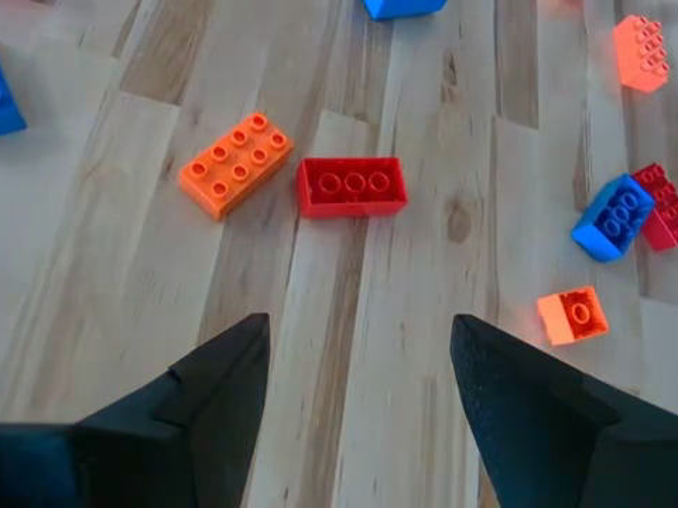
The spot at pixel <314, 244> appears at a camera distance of 286 mm.
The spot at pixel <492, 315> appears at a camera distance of 308 mm.
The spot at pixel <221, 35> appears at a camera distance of 309 mm.
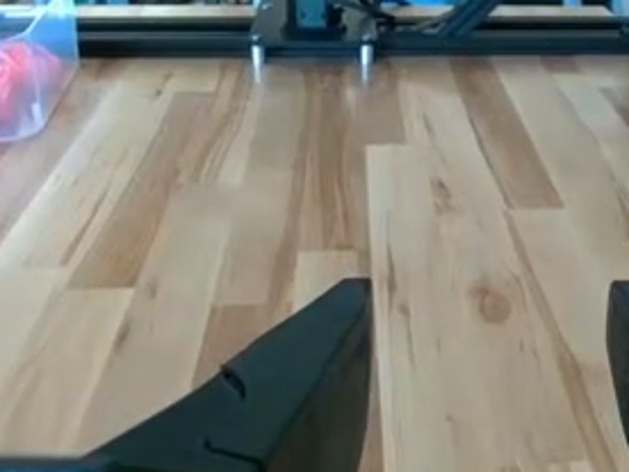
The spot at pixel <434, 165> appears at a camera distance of 538 mm.
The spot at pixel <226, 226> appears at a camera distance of 483 mm.
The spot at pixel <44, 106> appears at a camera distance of 625 mm.
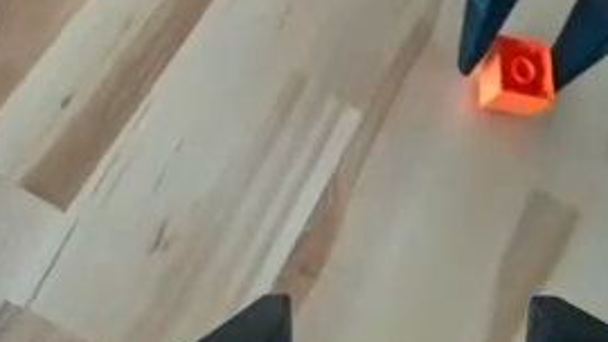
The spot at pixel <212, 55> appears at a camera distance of 345 mm.
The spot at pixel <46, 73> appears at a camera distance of 321 mm.
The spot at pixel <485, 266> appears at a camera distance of 354 mm.
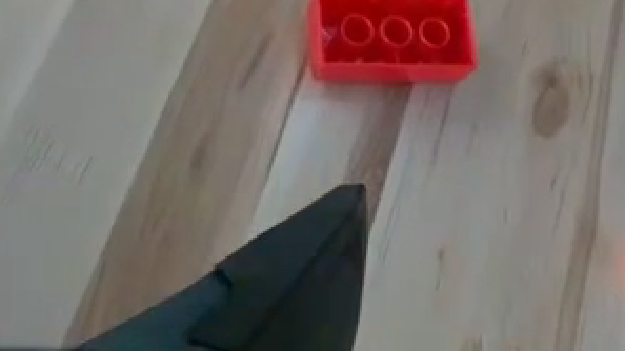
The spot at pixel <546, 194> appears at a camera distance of 291 mm.
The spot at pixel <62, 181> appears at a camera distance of 258 mm.
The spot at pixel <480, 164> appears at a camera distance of 287 mm.
